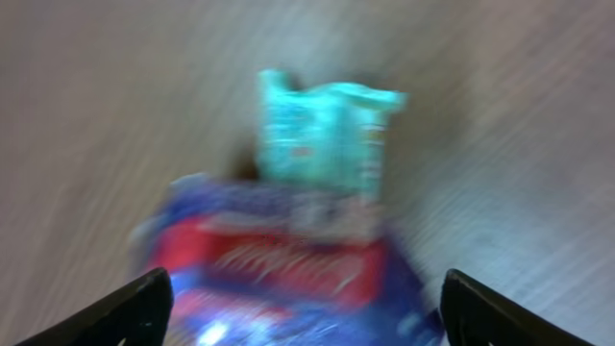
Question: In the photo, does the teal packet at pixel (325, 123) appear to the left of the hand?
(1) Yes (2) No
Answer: (2)

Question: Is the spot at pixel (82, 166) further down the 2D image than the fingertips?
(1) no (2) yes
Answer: (1)

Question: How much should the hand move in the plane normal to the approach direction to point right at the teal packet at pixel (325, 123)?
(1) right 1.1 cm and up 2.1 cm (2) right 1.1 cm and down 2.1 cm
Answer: (1)

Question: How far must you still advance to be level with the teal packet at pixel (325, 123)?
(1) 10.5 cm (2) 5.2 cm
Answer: (1)

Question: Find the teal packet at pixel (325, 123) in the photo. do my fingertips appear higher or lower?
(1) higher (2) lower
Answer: (2)

